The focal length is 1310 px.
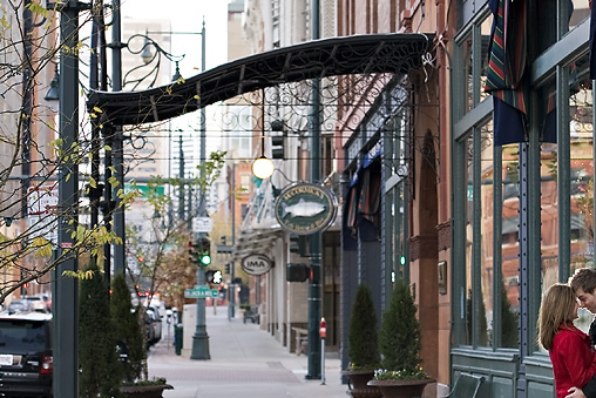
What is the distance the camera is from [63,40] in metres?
8.22

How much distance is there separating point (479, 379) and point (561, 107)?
3.75m

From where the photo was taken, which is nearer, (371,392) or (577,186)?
(577,186)

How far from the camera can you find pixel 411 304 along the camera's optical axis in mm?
16804

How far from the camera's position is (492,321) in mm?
14172

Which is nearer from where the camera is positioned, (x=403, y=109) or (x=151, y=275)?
(x=403, y=109)

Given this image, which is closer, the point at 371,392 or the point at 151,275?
the point at 371,392

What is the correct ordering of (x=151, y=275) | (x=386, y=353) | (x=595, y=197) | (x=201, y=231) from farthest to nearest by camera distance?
(x=201, y=231), (x=151, y=275), (x=386, y=353), (x=595, y=197)

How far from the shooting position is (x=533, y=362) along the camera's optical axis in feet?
39.3

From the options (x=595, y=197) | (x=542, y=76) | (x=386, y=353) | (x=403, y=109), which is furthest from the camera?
(x=403, y=109)

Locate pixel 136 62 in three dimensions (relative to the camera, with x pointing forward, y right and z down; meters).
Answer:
(56.57, -6.88, -5.81)

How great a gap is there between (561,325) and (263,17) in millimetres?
62013

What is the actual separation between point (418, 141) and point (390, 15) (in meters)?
5.33

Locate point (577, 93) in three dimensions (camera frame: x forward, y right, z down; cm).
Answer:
(1126, 242, -92)

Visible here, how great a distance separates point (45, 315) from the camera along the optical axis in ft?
79.1

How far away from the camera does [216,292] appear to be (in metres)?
47.1

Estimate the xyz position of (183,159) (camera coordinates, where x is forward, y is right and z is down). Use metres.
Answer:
(46.87, -4.06, -1.41)

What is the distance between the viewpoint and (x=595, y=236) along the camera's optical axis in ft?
34.3

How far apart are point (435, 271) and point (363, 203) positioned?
8397 mm

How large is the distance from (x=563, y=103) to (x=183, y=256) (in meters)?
41.9

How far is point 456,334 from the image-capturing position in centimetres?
1597

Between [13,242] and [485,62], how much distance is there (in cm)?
880

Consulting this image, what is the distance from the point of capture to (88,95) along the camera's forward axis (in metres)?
16.3
